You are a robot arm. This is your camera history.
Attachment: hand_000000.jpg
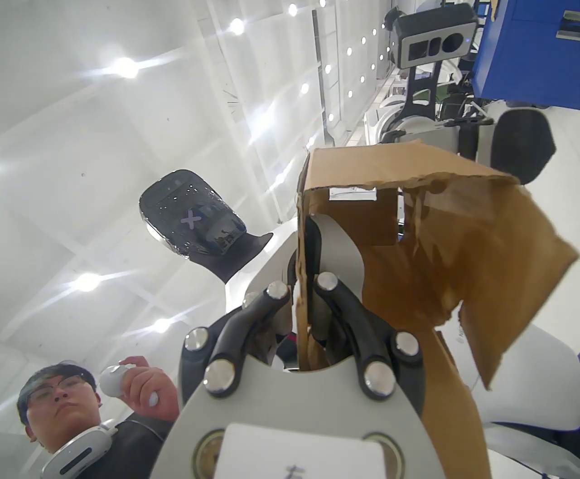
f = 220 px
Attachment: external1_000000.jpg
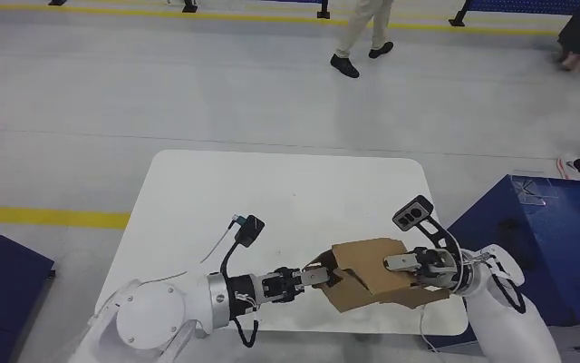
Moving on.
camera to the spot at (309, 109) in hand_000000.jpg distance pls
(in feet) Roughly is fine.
17 ft.
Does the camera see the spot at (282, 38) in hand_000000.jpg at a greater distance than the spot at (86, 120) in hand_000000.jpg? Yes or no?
Yes.
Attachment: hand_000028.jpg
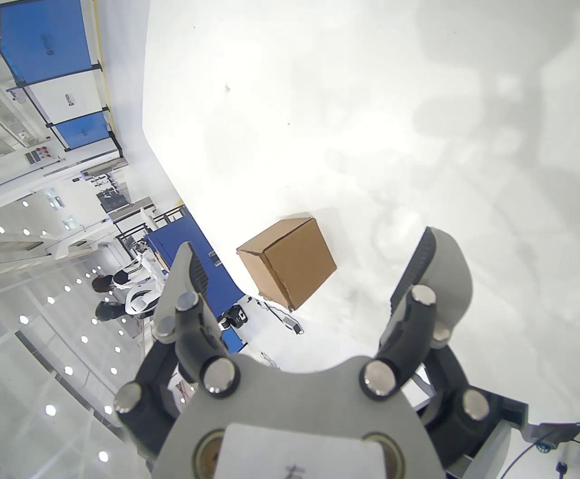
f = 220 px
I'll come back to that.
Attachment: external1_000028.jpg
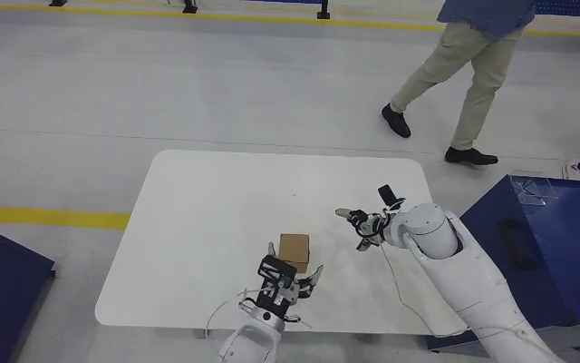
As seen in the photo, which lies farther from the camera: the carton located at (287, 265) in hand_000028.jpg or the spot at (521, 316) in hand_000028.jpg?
The carton located at (287, 265) in hand_000028.jpg.
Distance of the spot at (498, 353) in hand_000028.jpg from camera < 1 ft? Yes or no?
Yes.
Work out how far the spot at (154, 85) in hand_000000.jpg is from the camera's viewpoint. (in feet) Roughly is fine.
9 ft.
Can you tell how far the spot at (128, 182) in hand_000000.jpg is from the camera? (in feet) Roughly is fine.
10 ft.
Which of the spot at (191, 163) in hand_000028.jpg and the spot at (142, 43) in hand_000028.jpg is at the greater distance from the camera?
The spot at (142, 43) in hand_000028.jpg.
